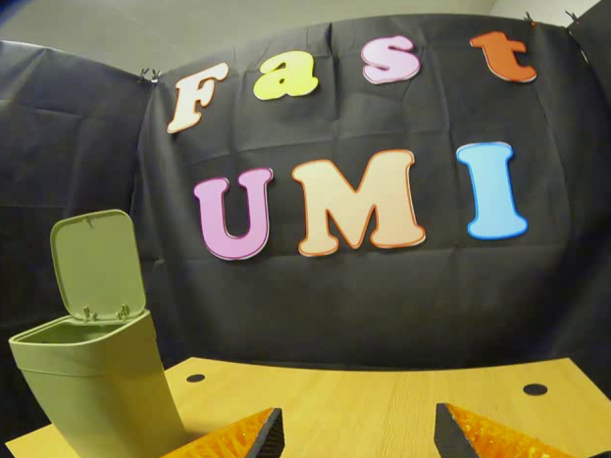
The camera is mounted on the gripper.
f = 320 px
Q1. From where the camera sits, does point column 328, row 164 lie nearer than the desk @ column 396, row 400? Reply YES or NO.
A1. NO.

Q2. How far is point column 123, row 138 from where the picture was taken?
A2. 1170 mm.

Q3. What distance is point column 113, row 136 from the camera at?
A3. 1125 mm.

Q4. How far do you reckon the desk @ column 396, row 400 is from point column 356, row 162?
A4. 686 mm.

Q5. Seen from the camera, which is farther off, point column 332, row 393 or point column 356, row 162?
A5. Point column 356, row 162.

Q6. So how far away from us is point column 353, row 269 in this picture?
A6. 824 mm.

Q7. In this picture, how far from the camera is point column 437, row 101?
A7. 833 mm.

Q8. Work out how far point column 437, row 101 is from point column 123, row 138.
A8. 1189 mm.

